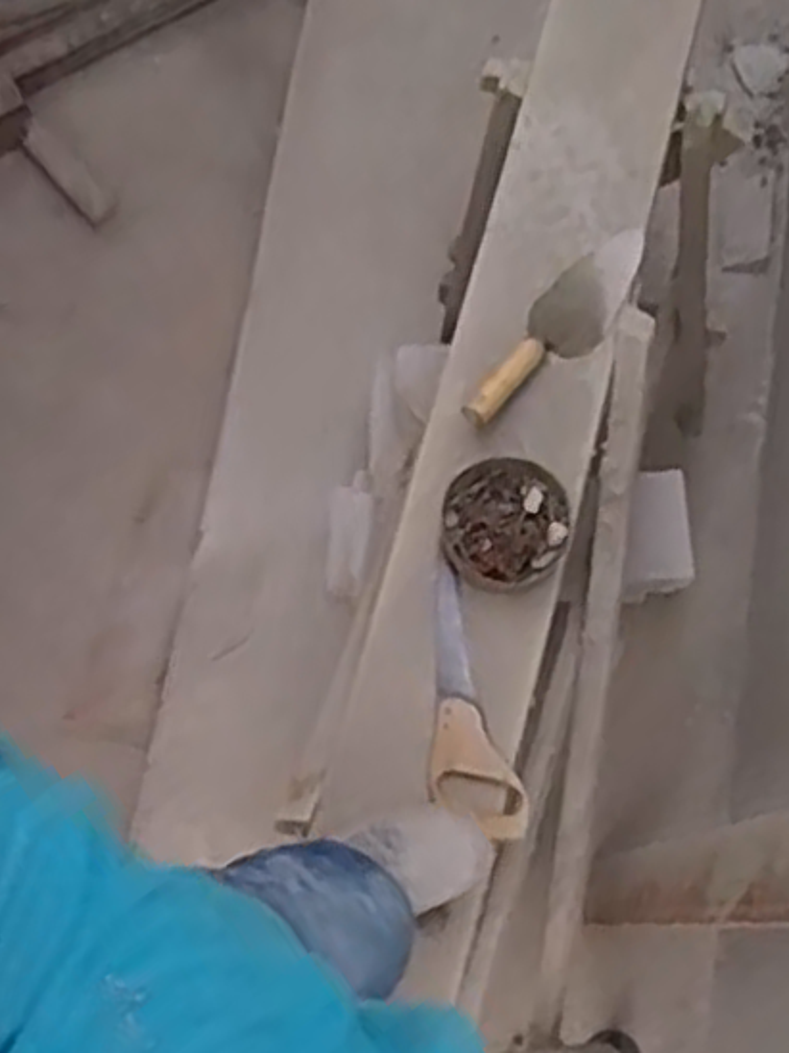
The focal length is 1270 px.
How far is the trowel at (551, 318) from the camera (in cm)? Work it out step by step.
Edges: (645, 235), (465, 416)
Physical span ≈ 29.4 cm
Apparent span = √((645 - 465)² + (416 - 235)²) = 255 px
Distance from the camera = focal length × physical span / apparent span = 1270 × 29.4 / 255 = 146.4 cm
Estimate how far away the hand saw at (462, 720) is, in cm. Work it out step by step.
Edges: (436, 569), (525, 836)
Physical span ≈ 29.9 cm
Apparent span = √((525 - 436)² + (836 - 569)²) = 281 px
Distance from the camera = focal length × physical span / apparent span = 1270 × 29.9 / 281 = 135.1 cm
